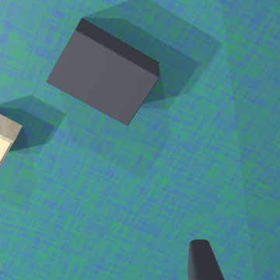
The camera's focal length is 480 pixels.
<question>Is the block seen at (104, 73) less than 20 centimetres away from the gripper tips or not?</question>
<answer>yes</answer>
